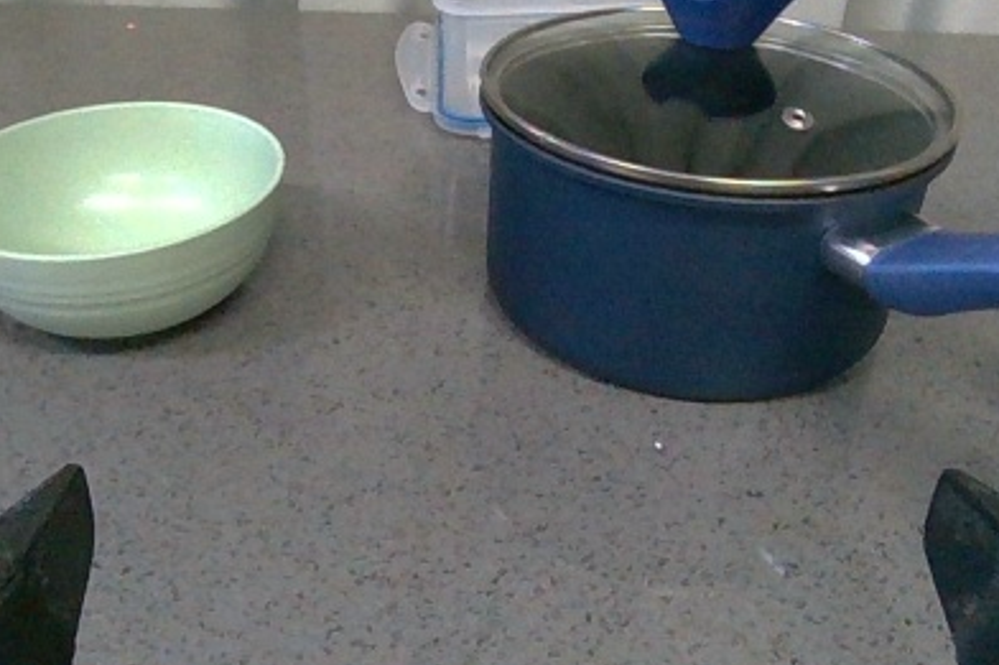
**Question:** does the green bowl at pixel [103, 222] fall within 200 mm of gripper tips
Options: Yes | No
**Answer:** No

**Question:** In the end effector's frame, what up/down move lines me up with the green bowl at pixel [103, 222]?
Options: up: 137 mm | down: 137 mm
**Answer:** down: 137 mm

